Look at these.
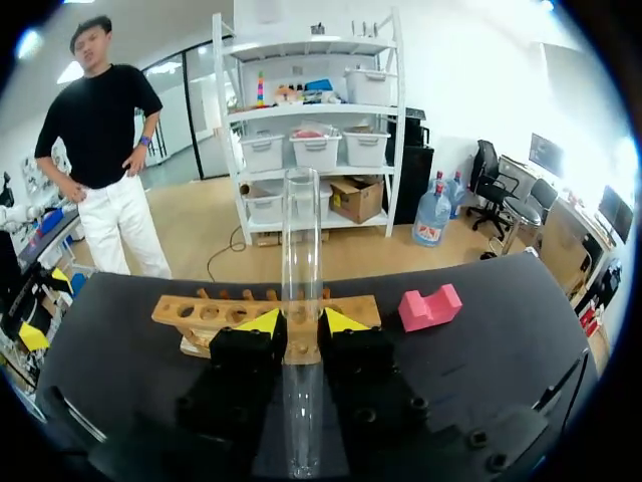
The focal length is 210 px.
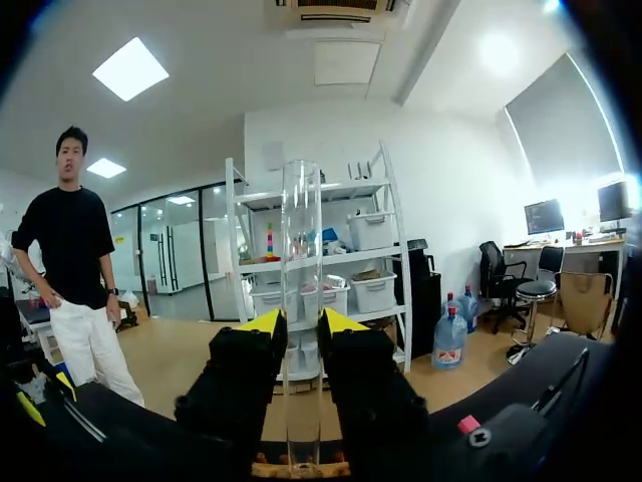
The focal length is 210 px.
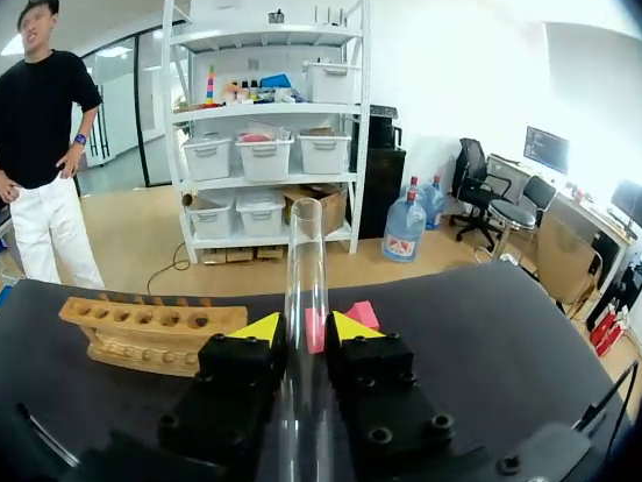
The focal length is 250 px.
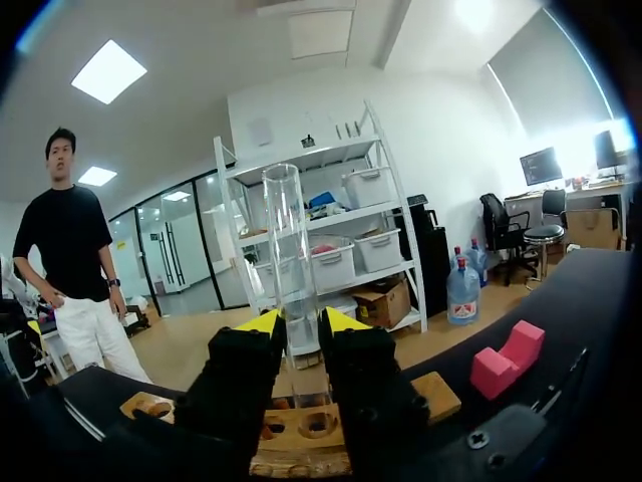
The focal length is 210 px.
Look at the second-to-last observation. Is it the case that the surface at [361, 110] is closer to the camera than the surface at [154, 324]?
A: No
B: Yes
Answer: A
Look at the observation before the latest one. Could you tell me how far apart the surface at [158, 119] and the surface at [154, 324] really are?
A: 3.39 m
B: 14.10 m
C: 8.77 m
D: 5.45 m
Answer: A
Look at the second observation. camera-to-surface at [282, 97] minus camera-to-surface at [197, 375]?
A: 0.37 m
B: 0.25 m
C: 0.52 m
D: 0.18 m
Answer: A
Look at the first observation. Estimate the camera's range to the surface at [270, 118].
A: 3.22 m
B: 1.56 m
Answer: B
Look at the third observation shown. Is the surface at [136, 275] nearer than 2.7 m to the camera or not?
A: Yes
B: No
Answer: A
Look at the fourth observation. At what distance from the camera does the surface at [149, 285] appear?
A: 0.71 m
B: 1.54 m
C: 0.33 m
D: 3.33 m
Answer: D
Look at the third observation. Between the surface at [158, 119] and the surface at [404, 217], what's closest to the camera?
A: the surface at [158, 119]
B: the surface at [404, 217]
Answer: B
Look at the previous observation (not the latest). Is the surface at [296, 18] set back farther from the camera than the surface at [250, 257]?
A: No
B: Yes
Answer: A
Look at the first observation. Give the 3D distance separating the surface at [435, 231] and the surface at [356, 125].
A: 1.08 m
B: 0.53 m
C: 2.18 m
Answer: A
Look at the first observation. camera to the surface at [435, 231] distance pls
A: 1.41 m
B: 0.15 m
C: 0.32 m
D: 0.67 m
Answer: A
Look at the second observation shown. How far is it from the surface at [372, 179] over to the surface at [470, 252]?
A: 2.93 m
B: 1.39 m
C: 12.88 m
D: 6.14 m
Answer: B
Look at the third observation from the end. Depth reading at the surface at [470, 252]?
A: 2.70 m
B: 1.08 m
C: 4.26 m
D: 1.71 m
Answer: D
